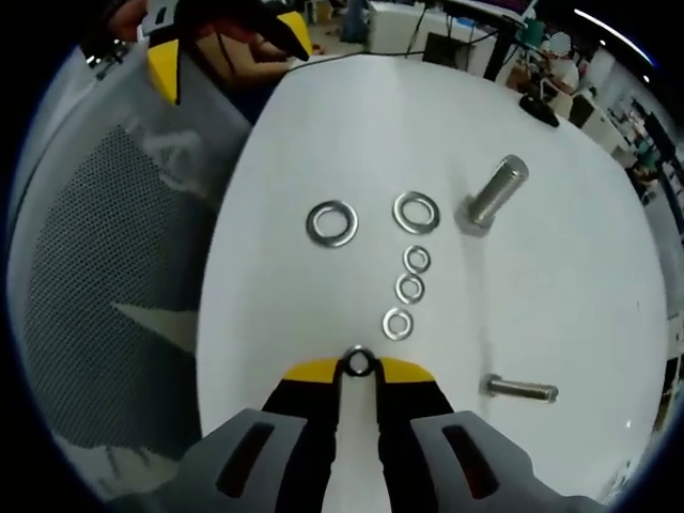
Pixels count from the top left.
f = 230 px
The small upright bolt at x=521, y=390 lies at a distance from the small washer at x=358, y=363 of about 3.8 inches.
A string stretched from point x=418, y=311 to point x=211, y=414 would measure 6.2 inches.
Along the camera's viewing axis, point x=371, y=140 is 7.4 inches out.
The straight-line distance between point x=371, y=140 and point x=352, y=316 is 6.2 inches.
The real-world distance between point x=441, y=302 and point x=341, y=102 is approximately 9.3 inches.
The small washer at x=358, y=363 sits 4.9 inches from the camera.
